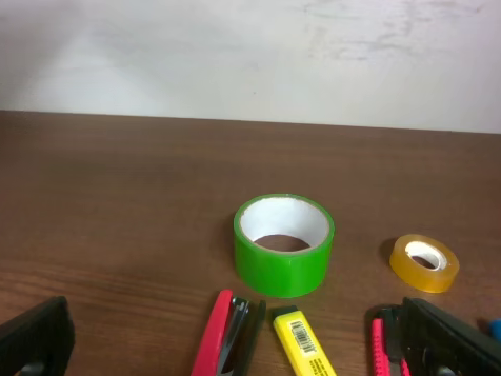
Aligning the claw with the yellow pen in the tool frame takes 49 millimetres right and 133 millimetres down.
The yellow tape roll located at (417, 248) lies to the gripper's right.
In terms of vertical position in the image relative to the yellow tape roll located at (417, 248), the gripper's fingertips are further down.
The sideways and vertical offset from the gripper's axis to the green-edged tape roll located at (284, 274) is 37 millimetres right and 109 millimetres down.
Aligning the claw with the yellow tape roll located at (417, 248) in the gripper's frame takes 170 millimetres right and 115 millimetres down.
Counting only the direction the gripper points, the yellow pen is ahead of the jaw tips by 90 millimetres.
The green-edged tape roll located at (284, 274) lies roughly 192 millimetres from the fingertips.
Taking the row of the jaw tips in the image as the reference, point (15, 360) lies below it.
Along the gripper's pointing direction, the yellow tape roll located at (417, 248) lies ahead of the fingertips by 201 millimetres.
